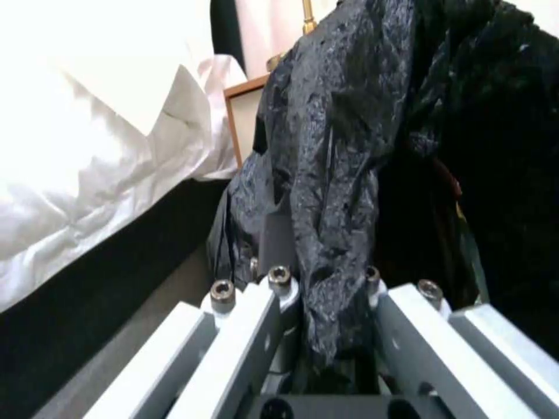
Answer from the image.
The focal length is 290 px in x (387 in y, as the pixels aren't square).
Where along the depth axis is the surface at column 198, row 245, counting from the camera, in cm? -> 67.2 cm.
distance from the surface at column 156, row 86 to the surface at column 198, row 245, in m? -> 0.358 m.
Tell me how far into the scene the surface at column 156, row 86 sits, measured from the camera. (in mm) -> 368 mm.
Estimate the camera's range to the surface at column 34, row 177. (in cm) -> 31.4 cm.
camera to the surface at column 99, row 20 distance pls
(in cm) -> 34.1 cm.
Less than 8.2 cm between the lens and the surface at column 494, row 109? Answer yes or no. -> No.
